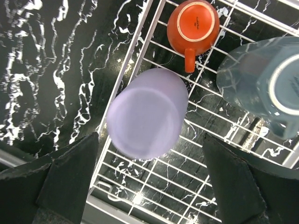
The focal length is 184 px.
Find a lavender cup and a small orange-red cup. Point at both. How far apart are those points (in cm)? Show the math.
Lavender cup: pixel (146, 114), depth ≈ 14.0 cm
Small orange-red cup: pixel (193, 25), depth ≈ 18.8 cm
Offset in the image plane ≈ 10.3 cm
Depth offset = 18.8 − 14.0 = 4.8 cm
Straight-line distance = √(offset in the image plane² + depth offset²) = √(10.3² + 4.8²) = 11.4 cm
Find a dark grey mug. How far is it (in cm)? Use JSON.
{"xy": [266, 79], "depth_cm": 13.9}
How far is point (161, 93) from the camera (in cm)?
13.8
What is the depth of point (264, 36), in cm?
26.7
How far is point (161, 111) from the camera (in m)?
0.138
